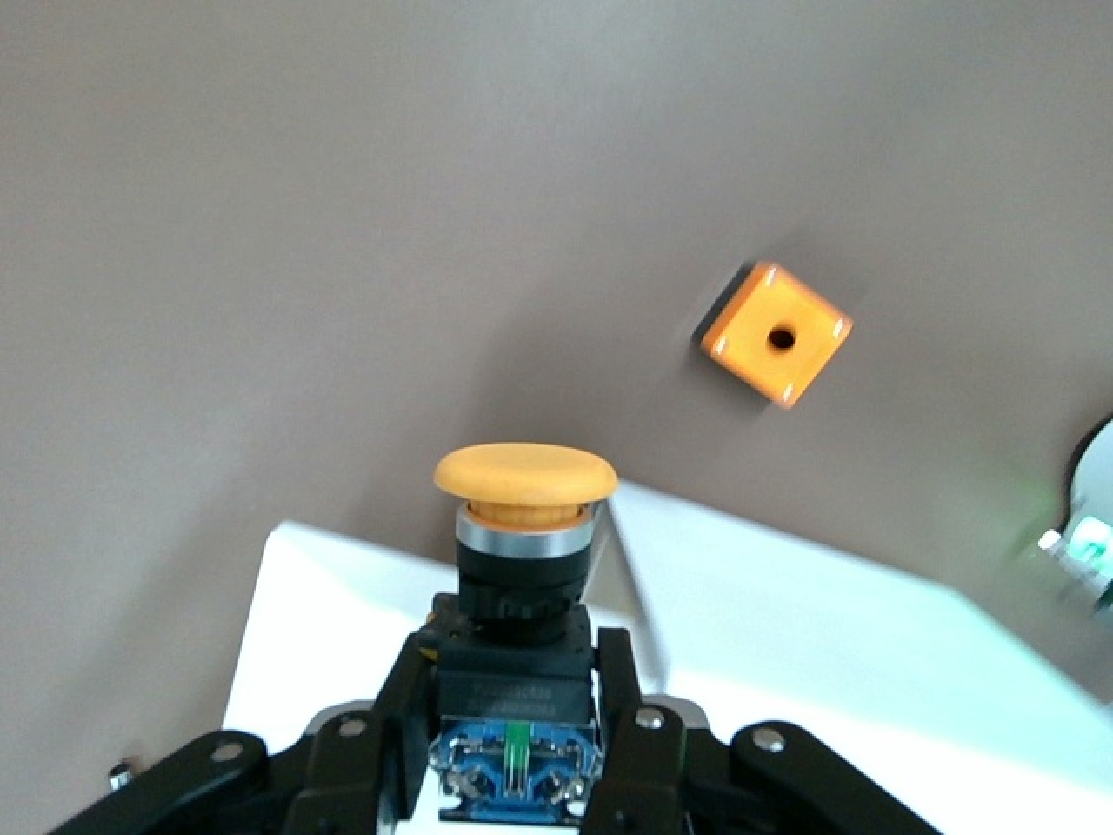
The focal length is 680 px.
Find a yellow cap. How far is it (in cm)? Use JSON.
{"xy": [524, 475], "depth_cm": 14.0}
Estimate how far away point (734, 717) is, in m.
0.315
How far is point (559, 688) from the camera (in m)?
0.139
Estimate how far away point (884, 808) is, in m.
0.092
